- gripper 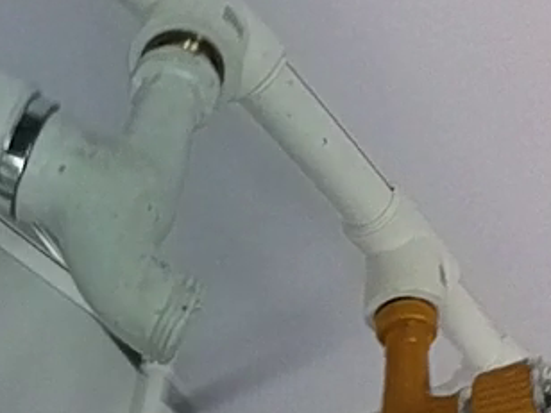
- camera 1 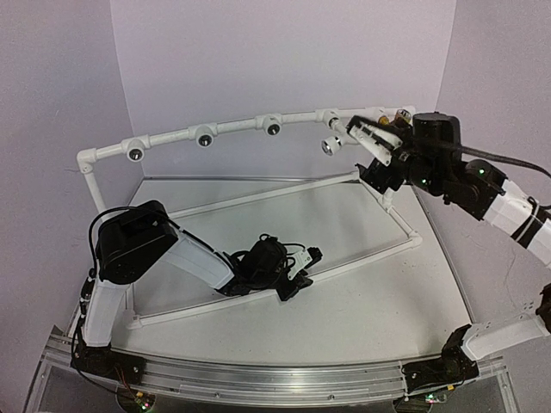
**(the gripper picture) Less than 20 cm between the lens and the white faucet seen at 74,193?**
yes

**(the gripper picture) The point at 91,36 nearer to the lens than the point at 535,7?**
no

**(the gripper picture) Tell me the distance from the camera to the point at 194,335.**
~67.5 cm

